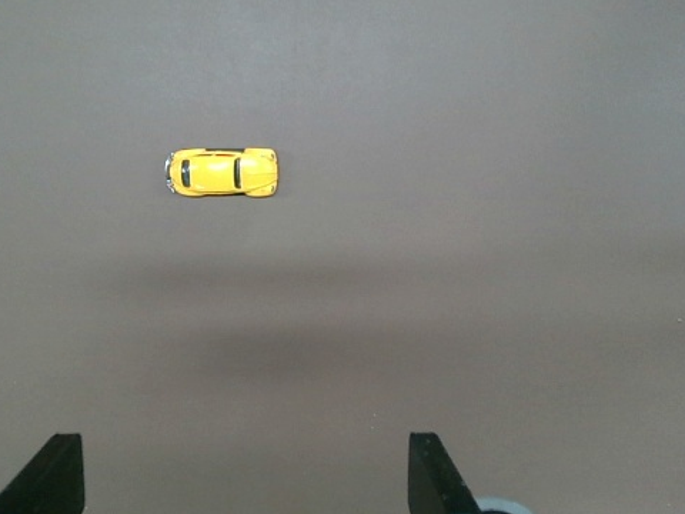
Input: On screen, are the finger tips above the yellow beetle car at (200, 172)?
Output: no
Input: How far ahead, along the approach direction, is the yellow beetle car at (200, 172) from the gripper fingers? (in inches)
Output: 14.5 in
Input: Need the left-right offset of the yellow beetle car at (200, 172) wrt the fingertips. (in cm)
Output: 6.8 cm left
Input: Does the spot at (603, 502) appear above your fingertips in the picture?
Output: no
